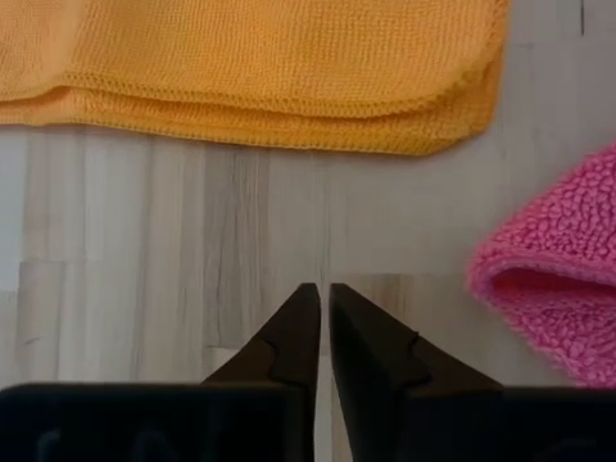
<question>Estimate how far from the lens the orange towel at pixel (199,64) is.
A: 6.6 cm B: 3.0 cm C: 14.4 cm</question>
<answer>C</answer>
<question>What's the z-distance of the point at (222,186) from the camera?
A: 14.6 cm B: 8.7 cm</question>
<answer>A</answer>
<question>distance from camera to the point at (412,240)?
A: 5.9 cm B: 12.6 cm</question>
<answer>B</answer>
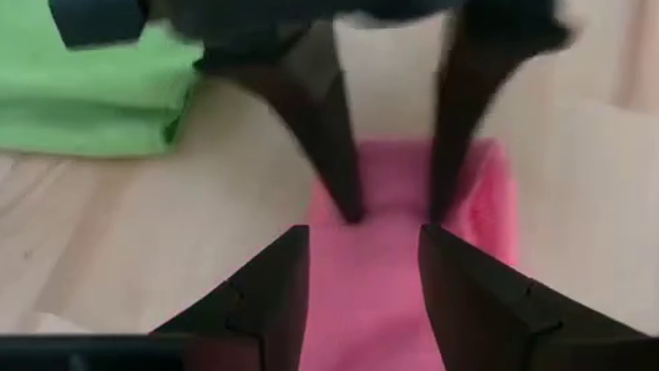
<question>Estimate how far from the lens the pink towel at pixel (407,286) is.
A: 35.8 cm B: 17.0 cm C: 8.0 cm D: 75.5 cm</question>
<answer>B</answer>
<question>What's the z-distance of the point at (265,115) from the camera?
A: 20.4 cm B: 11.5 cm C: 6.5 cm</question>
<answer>A</answer>
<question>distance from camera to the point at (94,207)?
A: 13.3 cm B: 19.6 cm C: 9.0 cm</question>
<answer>B</answer>
